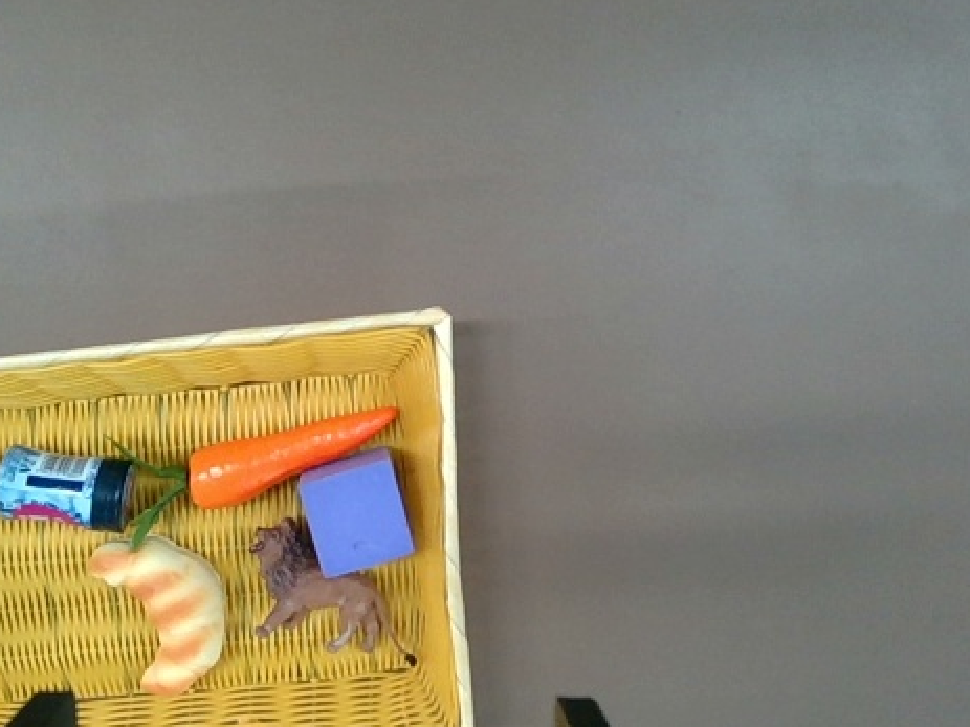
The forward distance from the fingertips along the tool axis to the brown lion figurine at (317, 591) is 359 millimeters.
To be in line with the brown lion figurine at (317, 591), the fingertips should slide 25 millimeters to the left.
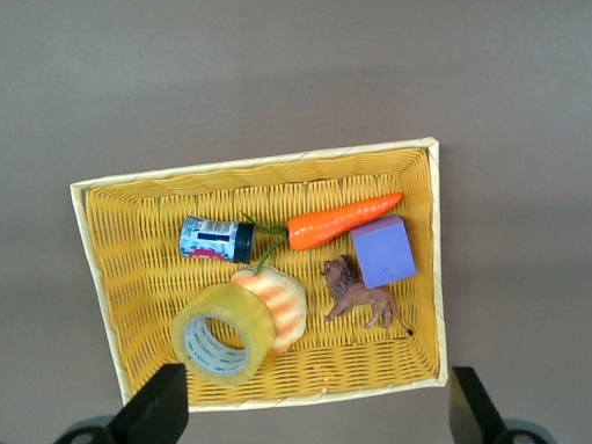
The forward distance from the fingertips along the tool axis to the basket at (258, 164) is 313 millimeters.
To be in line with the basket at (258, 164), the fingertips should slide 83 millimeters to the left.
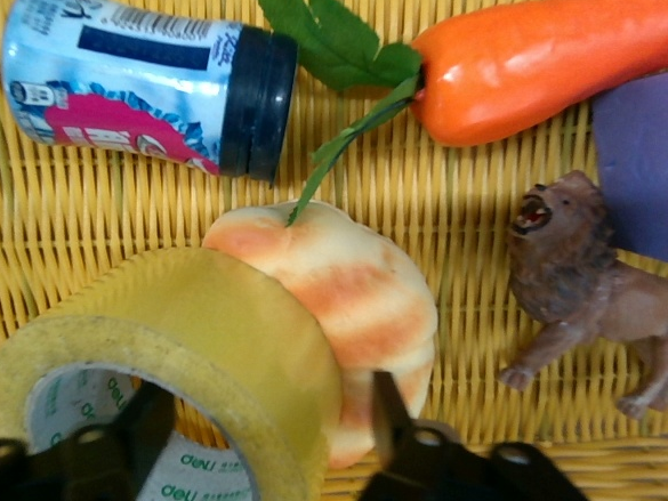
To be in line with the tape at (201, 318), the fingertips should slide 18 millimeters to the left.
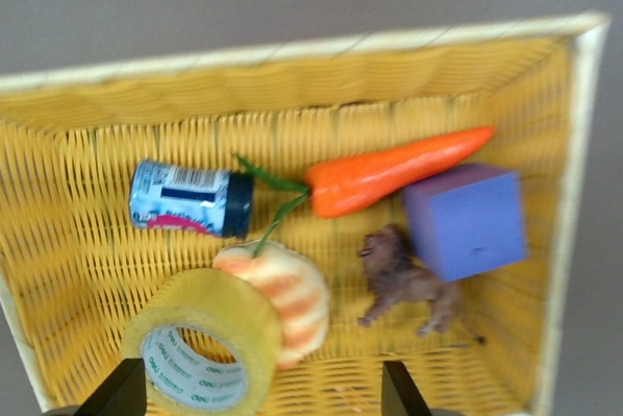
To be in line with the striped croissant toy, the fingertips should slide 5 millimeters to the right.
